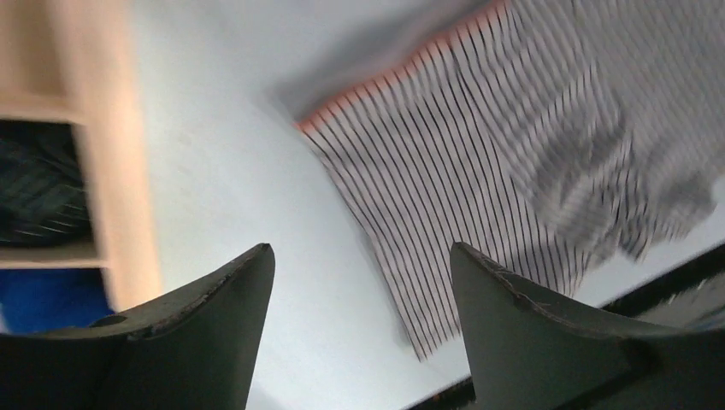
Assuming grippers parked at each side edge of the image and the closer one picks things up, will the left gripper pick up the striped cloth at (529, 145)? No.
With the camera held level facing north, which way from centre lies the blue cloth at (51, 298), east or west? West.
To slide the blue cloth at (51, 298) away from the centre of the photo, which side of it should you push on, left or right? Right.
